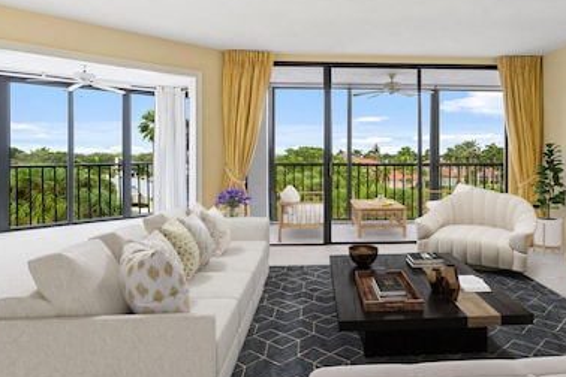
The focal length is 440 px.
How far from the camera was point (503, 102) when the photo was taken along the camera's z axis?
5.53 metres

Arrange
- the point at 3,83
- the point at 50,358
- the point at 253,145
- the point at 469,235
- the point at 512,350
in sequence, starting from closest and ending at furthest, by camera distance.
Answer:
1. the point at 50,358
2. the point at 512,350
3. the point at 469,235
4. the point at 253,145
5. the point at 3,83

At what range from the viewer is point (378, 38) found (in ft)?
15.5

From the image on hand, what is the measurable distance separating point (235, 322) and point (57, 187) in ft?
19.6

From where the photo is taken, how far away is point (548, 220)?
16.6 feet

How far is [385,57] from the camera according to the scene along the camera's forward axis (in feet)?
18.3

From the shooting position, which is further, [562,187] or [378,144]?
[378,144]

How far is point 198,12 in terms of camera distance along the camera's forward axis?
4.14 metres

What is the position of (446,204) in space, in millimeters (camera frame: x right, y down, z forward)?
(1906, 177, 4915)

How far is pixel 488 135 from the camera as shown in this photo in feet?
23.5

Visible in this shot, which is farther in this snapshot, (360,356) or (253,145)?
(253,145)

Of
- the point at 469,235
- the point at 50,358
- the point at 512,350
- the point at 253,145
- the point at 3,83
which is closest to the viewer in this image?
the point at 50,358

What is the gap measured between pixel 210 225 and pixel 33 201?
4847mm

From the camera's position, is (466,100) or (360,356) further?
(466,100)

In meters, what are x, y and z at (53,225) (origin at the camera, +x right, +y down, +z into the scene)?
(-3.53, 0.53, 7.55)

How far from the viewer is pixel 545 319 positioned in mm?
3113

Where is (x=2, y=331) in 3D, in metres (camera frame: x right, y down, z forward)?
(-1.17, 0.60, 2.12)

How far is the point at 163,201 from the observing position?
23.3 ft

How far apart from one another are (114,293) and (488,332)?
7.68ft

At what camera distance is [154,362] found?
6.91 feet

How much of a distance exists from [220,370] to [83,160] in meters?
6.33

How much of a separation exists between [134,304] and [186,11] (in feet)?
9.51

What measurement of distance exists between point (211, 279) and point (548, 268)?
3.53 m
